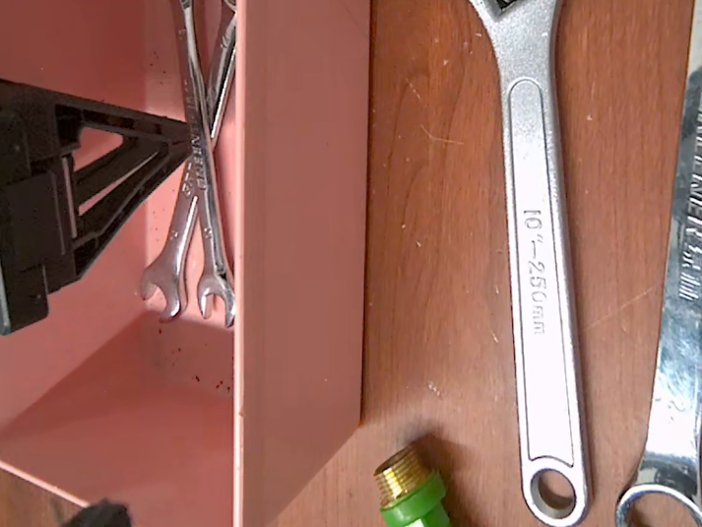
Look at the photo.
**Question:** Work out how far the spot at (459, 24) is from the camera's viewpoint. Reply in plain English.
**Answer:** 9.7 in.

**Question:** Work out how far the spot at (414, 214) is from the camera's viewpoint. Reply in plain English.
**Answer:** 10.8 in.

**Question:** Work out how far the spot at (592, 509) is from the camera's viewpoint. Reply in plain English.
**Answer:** 9.8 in.

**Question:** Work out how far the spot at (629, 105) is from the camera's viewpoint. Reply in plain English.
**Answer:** 8.4 in.

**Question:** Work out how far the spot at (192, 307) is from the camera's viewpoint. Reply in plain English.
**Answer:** 14.0 in.

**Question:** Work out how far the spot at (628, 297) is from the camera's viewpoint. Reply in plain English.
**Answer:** 8.9 in.

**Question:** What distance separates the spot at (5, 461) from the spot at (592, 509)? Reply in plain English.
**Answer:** It's about 9.4 in.

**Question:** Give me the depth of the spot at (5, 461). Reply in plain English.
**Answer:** 12.4 in.

